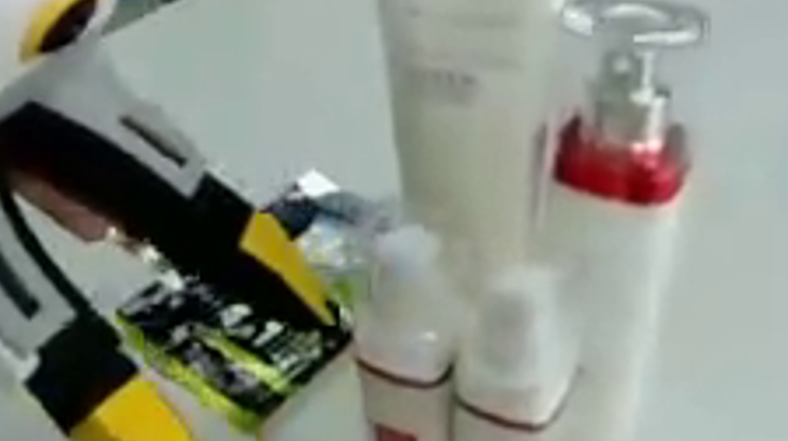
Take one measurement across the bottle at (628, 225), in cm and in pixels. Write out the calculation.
Real size ~ 4.0 cm
Opposite edges: (542, 217), (678, 231)
Size in the image = sqrt((678 - 542)**2 + (231 - 217)**2) = 137 px
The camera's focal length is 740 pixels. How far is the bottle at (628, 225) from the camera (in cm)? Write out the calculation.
Distance = focal length * real size / size in the image = 740 * 4.0 / 137 = 21.6 cm
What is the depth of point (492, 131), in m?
0.213
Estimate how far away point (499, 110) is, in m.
0.210
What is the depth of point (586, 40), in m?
0.198
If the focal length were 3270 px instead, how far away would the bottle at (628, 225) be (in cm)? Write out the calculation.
Distance = focal length * real size / size in the image = 3270 * 4.0 / 137 = 95.5 cm
